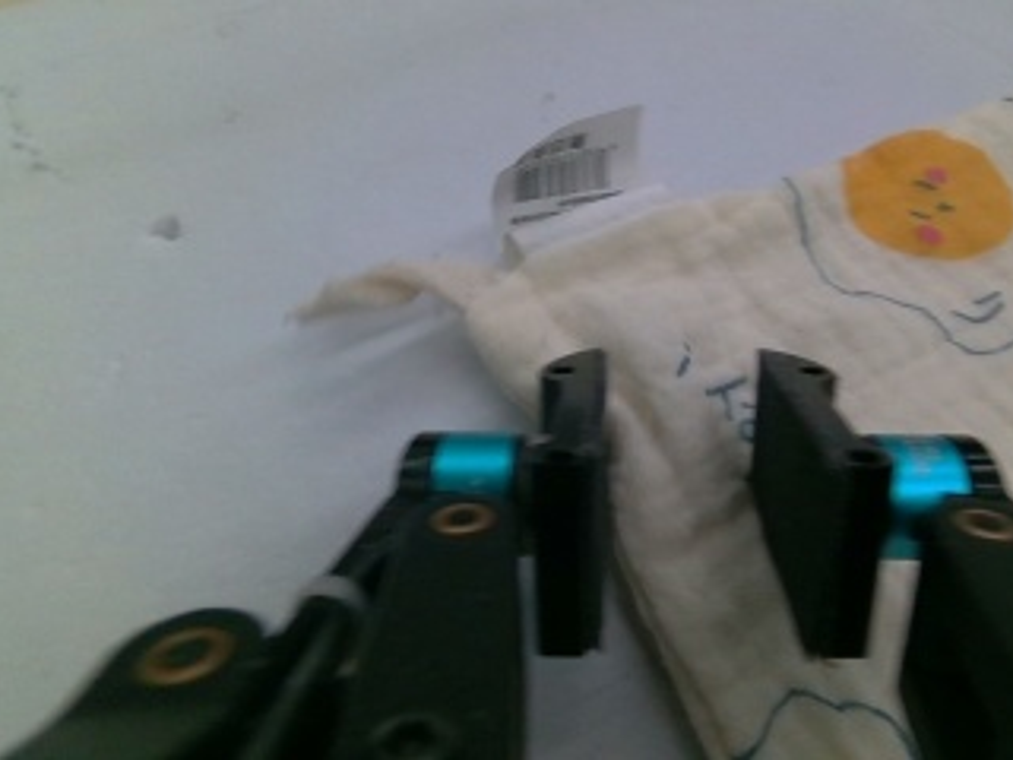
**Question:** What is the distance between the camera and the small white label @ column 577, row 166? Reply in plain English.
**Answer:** Its depth is about 12.0 cm.

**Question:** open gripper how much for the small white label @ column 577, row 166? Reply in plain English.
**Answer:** 1.2 cm, roughly.

